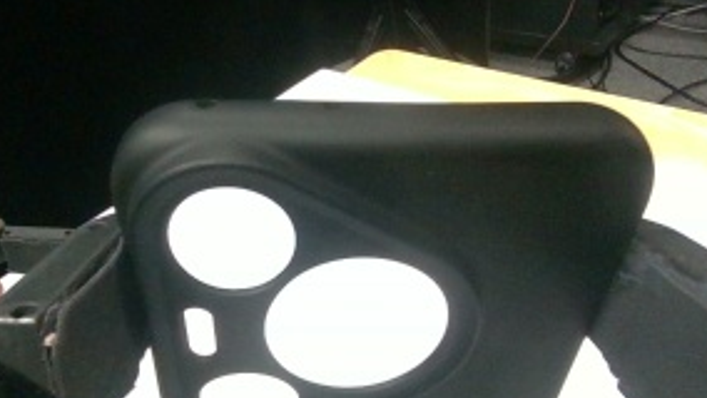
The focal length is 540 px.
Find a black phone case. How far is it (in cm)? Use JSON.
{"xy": [491, 192], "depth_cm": 7.4}
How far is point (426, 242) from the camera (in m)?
0.077
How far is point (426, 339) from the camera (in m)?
0.085
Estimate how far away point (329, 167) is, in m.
0.071
